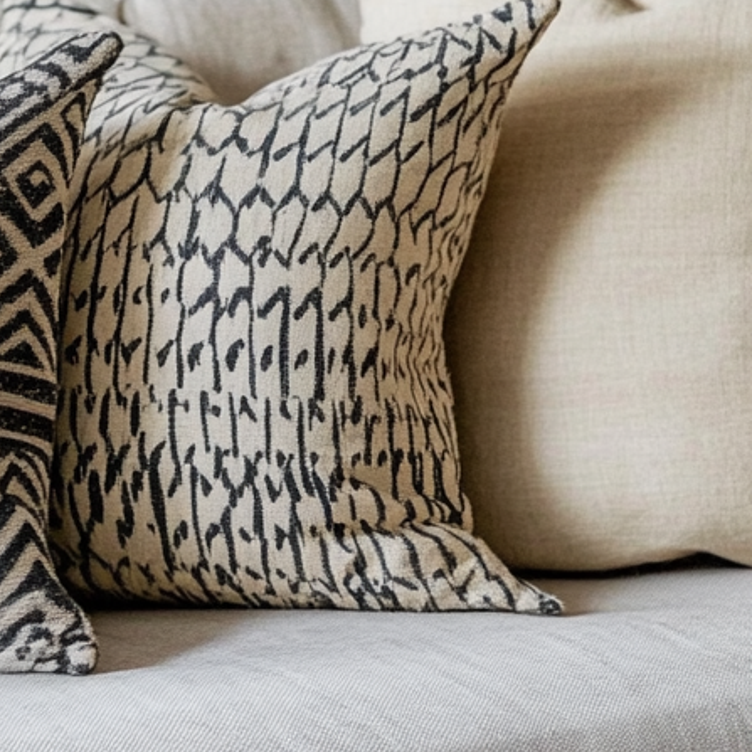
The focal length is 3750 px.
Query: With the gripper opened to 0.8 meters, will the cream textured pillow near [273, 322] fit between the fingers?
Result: Yes
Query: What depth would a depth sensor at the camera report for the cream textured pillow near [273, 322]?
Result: 2.96 meters
